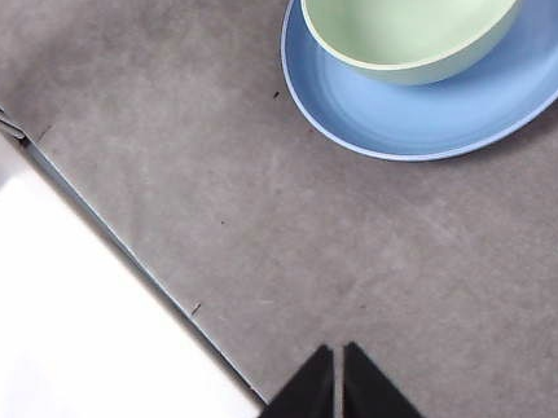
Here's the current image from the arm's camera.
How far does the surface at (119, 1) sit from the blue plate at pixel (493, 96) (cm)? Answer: approx 33.6 centimeters
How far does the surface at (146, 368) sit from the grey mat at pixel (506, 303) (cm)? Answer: approx 22.9 centimeters
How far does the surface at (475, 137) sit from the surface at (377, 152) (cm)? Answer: approx 5.8 centimeters
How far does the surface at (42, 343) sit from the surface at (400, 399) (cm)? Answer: approx 38.9 centimeters
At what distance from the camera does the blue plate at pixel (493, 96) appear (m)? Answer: 0.344 meters or so.
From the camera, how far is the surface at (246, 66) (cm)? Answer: Approximately 43.9 centimeters.
